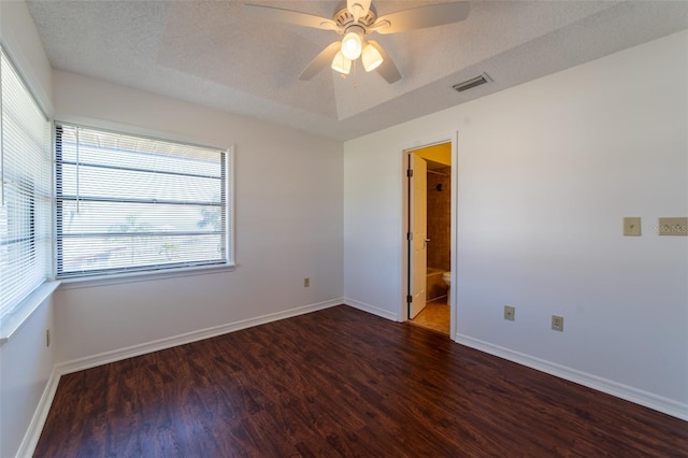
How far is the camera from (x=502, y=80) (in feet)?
7.86

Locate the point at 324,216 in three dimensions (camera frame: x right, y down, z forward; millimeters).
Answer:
(-283, -176, 4055)

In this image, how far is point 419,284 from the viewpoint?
149 inches

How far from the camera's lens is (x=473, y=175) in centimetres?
281

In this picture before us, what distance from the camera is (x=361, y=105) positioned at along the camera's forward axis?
3.04m

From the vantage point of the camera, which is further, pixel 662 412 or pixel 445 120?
pixel 445 120

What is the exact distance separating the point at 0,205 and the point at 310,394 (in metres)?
2.03

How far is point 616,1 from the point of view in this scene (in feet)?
5.20

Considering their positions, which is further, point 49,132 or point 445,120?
point 445,120

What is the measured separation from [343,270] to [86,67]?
3444 mm

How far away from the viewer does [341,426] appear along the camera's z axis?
1750 millimetres

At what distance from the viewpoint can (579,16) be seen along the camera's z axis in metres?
1.70

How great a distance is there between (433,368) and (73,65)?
3.79 metres

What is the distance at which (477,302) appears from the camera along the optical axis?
282 centimetres

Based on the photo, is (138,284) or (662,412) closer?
(662,412)

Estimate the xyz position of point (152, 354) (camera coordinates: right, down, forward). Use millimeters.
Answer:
(-1798, 1173, 2670)

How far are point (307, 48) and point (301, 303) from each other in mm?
2908

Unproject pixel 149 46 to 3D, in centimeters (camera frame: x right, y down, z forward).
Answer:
(-140, -132, 206)

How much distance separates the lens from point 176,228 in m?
2.90

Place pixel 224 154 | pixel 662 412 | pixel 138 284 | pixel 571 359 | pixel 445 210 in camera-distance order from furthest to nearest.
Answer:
pixel 445 210, pixel 224 154, pixel 138 284, pixel 571 359, pixel 662 412

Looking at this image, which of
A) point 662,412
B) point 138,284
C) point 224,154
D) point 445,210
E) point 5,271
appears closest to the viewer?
point 5,271

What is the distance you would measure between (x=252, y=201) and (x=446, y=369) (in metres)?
2.63

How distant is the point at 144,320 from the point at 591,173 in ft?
13.1
